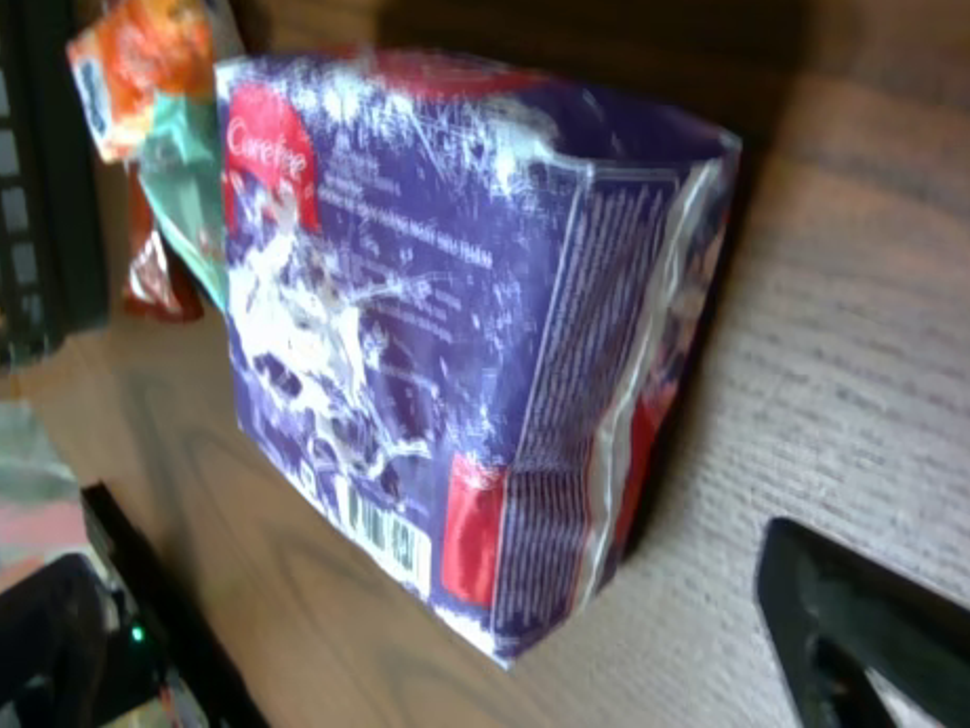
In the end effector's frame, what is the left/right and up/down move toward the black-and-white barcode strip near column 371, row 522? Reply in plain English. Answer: The sideways and vertical offset from the gripper's axis to the black-and-white barcode strip near column 371, row 522 is 9 mm to the left and 35 mm down.
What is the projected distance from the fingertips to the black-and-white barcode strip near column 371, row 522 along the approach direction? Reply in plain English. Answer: The fingertips would come level with the black-and-white barcode strip near column 371, row 522 after a forward move of 60 mm.
